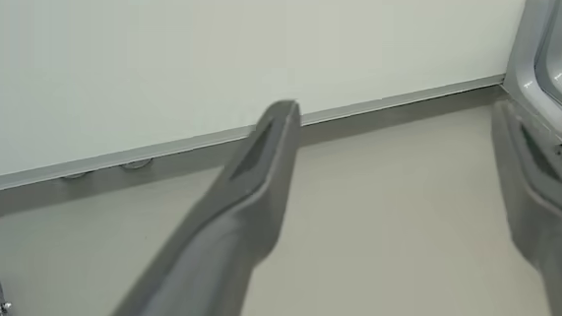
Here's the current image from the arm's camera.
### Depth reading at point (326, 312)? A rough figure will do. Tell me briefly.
Depth: 549mm.

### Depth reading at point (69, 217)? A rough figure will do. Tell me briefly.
Depth: 658mm.

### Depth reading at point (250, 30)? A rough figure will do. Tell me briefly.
Depth: 559mm.

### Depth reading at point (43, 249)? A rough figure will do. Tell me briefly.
Depth: 627mm.

